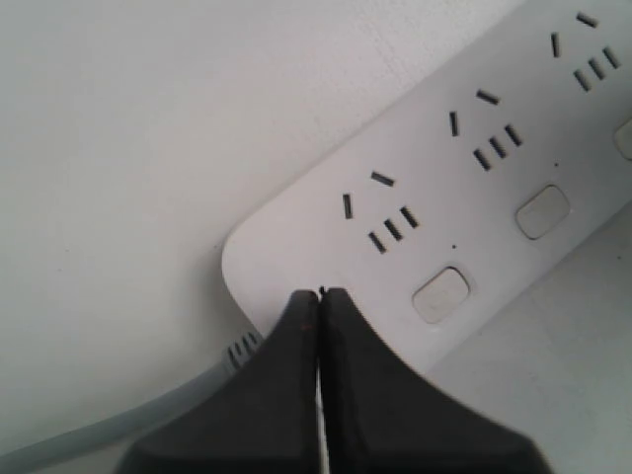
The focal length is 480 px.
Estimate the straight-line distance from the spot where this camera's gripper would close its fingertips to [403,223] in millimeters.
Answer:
49

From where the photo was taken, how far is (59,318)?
15.9 centimetres

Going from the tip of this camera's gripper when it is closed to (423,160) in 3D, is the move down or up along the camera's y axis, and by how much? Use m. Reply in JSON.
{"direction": "up", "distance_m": 0.049}

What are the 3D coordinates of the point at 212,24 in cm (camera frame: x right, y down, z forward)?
(-3.5, -6.5, 16.7)

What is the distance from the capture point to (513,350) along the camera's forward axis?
181 mm

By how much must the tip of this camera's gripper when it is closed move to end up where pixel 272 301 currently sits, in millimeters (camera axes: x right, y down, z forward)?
(-14, -6, 23)

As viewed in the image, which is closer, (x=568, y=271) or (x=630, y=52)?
(x=630, y=52)

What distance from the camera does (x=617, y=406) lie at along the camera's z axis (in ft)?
0.613

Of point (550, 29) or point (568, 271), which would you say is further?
point (568, 271)

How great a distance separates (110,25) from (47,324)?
0.100 metres

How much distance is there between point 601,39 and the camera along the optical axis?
16.0 cm

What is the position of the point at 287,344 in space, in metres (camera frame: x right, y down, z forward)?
(-0.005, 0.023, 0.089)

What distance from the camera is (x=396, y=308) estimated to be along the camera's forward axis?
14.8 cm

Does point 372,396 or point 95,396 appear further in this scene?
point 95,396

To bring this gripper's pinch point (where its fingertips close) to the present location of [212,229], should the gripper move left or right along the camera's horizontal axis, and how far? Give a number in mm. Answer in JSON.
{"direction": "left", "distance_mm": 36}

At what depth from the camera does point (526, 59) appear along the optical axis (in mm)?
156

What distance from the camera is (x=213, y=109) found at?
0.167 m

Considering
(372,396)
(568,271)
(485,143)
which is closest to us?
(372,396)

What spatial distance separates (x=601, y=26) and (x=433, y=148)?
0.071m

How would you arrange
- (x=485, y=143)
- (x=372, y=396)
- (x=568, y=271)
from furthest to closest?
(x=568, y=271) → (x=485, y=143) → (x=372, y=396)

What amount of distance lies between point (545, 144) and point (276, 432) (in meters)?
0.134

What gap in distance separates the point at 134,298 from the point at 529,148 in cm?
13.7

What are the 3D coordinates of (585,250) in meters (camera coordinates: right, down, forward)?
(0.102, 0.013, 0.185)

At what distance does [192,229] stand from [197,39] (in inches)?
2.54

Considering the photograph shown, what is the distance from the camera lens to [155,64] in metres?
0.165

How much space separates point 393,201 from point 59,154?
10.9 cm

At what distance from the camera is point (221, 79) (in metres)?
0.167
